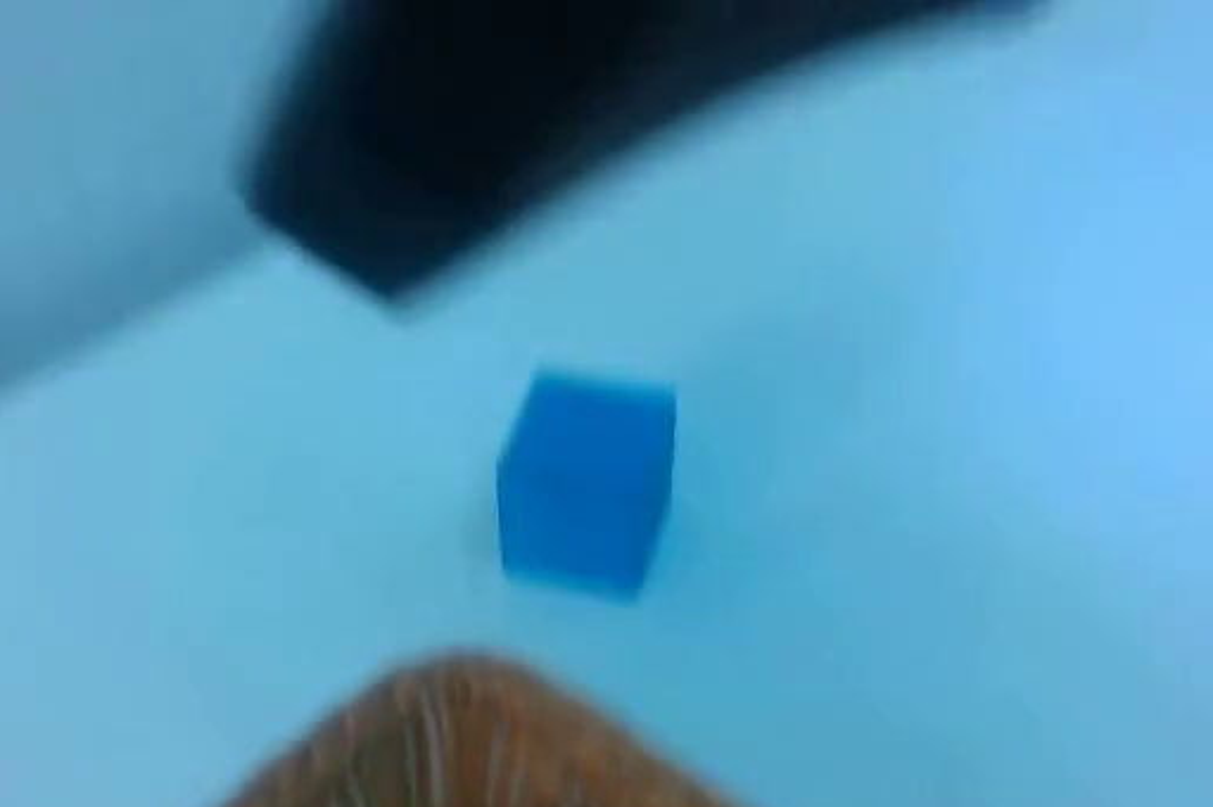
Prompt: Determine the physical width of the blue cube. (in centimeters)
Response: 5.8 centimetres

